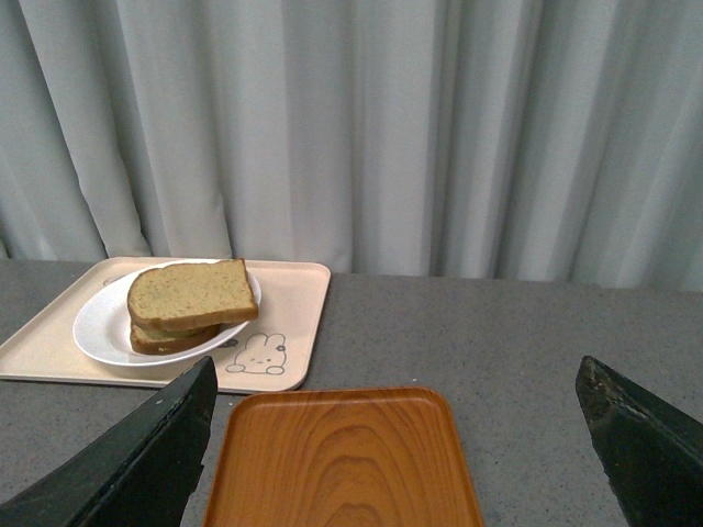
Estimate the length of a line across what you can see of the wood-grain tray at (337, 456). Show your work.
Real size ≈ 22.0 cm
Opposite edges: (220, 457), (462, 457)
Size in the image = 462 − 220 = 242 px
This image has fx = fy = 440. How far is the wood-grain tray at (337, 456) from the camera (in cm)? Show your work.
Depth = focal length × real size ÷ size in the image = 440 × 22.0 ÷ 242 = 40.0 cm
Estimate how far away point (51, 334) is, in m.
0.552
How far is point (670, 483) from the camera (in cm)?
7.4
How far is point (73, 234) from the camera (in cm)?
68.1
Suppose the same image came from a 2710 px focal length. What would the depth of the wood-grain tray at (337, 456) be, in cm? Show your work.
Depth = focal length × real size ÷ size in the image = 2710 × 22.0 ÷ 242 = 246.4 cm
